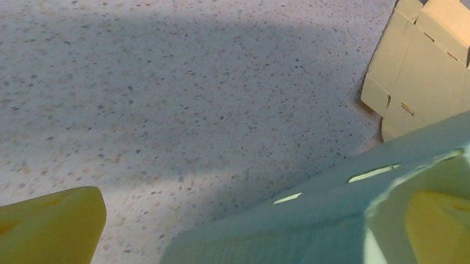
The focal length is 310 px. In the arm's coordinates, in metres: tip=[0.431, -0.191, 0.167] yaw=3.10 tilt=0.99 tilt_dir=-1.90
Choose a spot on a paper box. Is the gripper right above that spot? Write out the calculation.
Paper box: at (442, 160)
Spot straight below the gripper: (172, 226)
Offset right in the picture ≈ 0.054 m
Offset up in the picture ≈ 0.013 m
Picture right, in the arm's axes = (cos(yaw), sin(yaw)) = (cos(3.10), sin(3.10)) = (-0.999, 0.042)
Picture up, in the arm's axes = (-sin(yaw), cos(yaw)) = (-0.042, -0.999)
Move = offset right × picture right + offset up × picture up = 0.054 × (-0.999, 0.042) + 0.013 × (-0.042, -0.999) = (-0.054, -0.011) m
Goal = tip + move = (0.431, -0.191) + (-0.054, -0.011) = (0.377, -0.202) m
Length of the move = √((-0.054)² + (-0.011)²) = 0.055 m
Lined up (within 0.02 m)? 0.055 ≥ 0.02, so no
